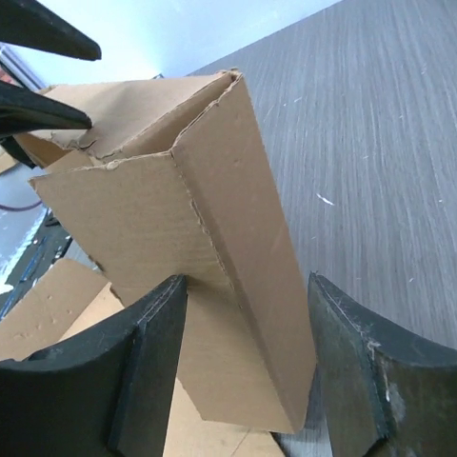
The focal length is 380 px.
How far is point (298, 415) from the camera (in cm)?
19.6
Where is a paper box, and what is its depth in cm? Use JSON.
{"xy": [70, 299], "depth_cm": 40.1}
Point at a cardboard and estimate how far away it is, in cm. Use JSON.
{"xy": [168, 192], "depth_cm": 11.7}
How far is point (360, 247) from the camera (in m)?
0.284
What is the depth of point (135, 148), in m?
0.150
